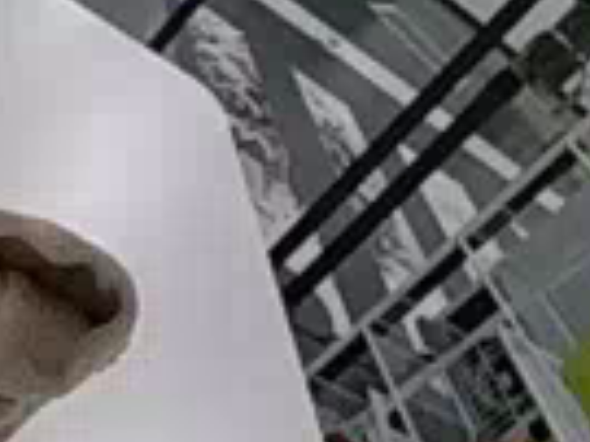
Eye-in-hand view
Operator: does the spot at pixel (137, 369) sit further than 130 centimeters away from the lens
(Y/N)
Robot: N
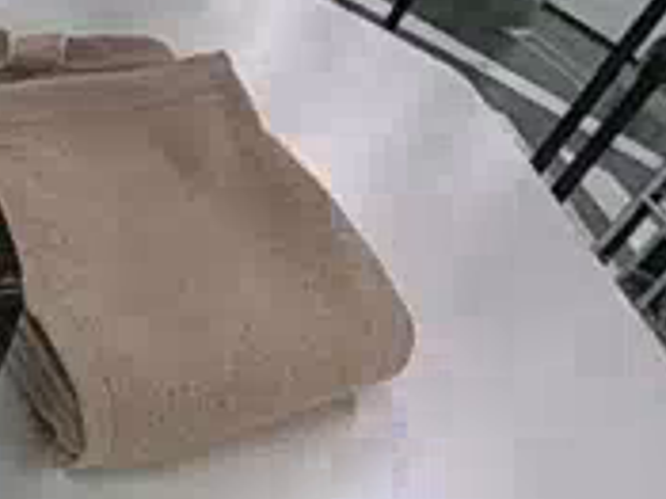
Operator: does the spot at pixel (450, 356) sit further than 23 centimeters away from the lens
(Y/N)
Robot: Y
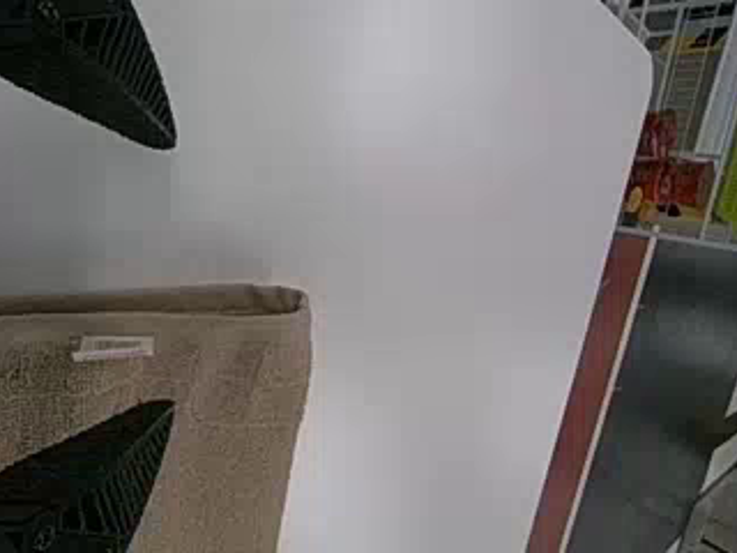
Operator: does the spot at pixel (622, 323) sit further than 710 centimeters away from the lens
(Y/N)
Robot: N
